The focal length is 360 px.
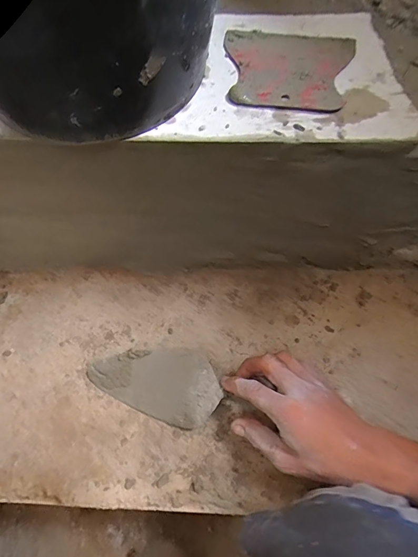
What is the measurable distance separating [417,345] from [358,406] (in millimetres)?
119

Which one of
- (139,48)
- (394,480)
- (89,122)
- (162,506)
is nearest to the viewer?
(139,48)

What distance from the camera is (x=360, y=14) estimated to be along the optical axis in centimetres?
38.0

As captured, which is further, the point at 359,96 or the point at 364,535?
the point at 359,96

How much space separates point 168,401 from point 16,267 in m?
0.289

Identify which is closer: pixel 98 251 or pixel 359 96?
pixel 359 96

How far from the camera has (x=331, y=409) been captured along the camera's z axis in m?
0.343

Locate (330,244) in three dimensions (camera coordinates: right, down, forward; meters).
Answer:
(0.152, -0.042, 0.447)

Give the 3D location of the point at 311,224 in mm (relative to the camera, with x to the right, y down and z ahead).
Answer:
(118, -63, 413)

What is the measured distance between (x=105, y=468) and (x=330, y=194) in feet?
1.253

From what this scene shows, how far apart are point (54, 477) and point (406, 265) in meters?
0.509

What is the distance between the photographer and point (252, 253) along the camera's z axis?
478 mm

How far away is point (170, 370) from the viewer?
40.7 cm

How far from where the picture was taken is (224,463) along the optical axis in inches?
15.97

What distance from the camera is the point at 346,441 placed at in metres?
0.329

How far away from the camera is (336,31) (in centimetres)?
37.2

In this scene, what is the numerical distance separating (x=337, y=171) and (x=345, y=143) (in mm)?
36

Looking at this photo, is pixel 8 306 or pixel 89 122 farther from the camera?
pixel 8 306

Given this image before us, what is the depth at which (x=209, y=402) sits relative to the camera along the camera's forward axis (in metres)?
0.399

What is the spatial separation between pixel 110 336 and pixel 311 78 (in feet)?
1.208

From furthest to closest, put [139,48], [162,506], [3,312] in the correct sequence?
[3,312]
[162,506]
[139,48]

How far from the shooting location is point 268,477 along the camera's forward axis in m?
0.401

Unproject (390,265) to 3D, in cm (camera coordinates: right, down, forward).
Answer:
(24.9, -1.8, 48.9)
